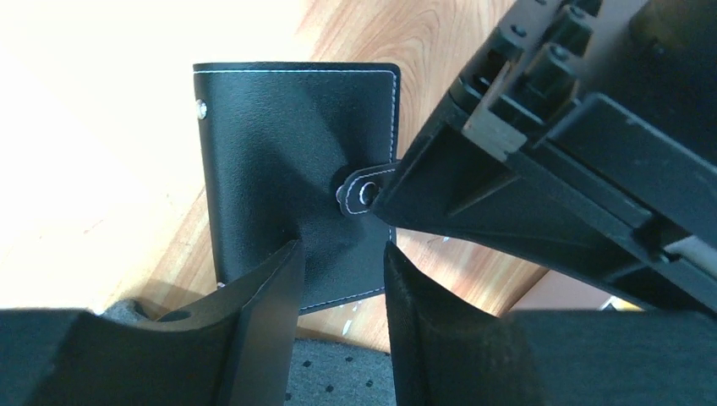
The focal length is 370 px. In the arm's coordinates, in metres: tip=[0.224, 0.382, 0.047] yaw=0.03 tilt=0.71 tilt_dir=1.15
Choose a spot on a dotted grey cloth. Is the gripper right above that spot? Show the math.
Dotted grey cloth: pixel (342, 374)
Spot straight below the gripper: (331, 238)
Offset right in the image ≈ 0.008 m
Offset up in the image ≈ -0.081 m
Image right, in the arm's axes = (cos(yaw), sin(yaw)) = (cos(0.03), sin(0.03)) = (1.000, 0.030)
Image up, in the arm's axes = (-sin(yaw), cos(yaw)) = (-0.030, 1.000)
Move = offset right × image right + offset up × image up = 0.008 × (1.000, 0.030) + (-0.081) × (-0.030, 1.000) = (0.010, -0.081) m
Target = tip + move = (0.224, 0.382) + (0.010, -0.081) = (0.234, 0.301) m
Length of the move = √(0.010² + (-0.081)²) = 0.082 m
Lined up (within 0.02 m)? 0.082 ≥ 0.02, so no
